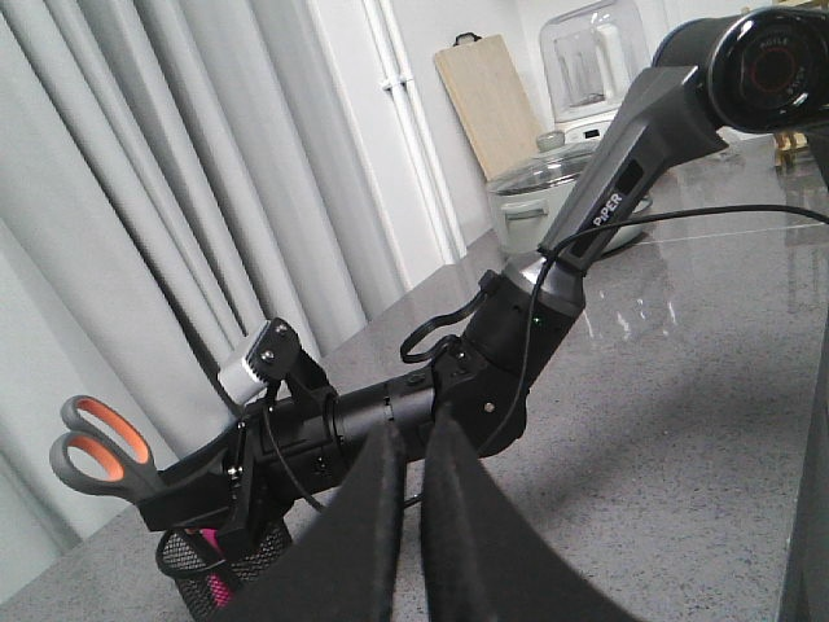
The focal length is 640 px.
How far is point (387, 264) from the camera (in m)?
1.09
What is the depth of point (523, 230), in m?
0.97
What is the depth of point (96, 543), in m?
0.67
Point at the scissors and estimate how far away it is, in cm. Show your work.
Location: (134, 480)
Endpoints: (60, 437), (153, 462)
Span in pixels = sqrt((153 - 60)**2 + (462 - 437)**2) = 96 px
Real span ~ 6.1 cm
Distance = focal length * real span / span in pixels = 640 * 6.1 / 96 = 40.7 cm
